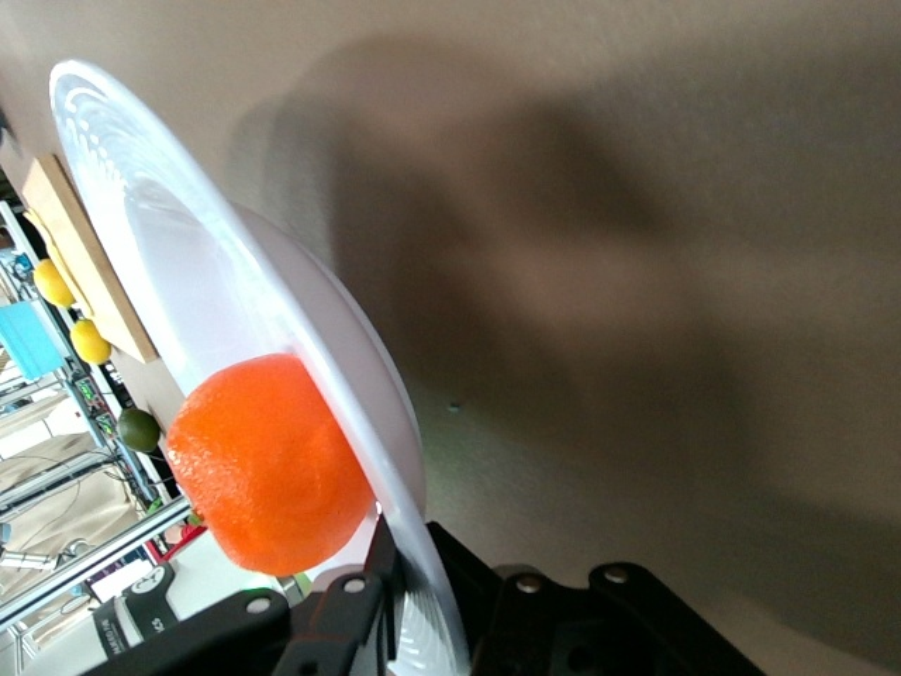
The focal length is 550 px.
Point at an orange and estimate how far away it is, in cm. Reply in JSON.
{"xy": [269, 465], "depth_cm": 15.2}
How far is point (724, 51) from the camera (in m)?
0.09
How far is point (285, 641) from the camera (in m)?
0.11
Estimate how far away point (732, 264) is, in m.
0.10
